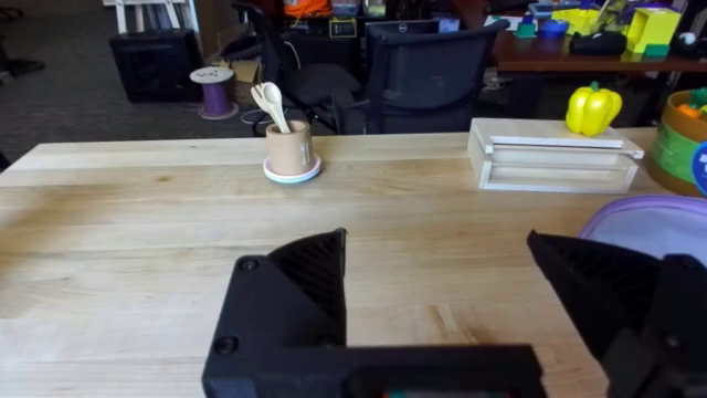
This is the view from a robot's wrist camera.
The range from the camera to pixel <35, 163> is 561 millimeters.
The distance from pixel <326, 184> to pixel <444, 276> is 193 millimeters.
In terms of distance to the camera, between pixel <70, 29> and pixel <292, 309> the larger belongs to pixel <70, 29>.
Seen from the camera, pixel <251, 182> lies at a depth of 508 millimeters.
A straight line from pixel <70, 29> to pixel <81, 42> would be 550 millimeters long.
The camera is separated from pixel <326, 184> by 502 millimeters.
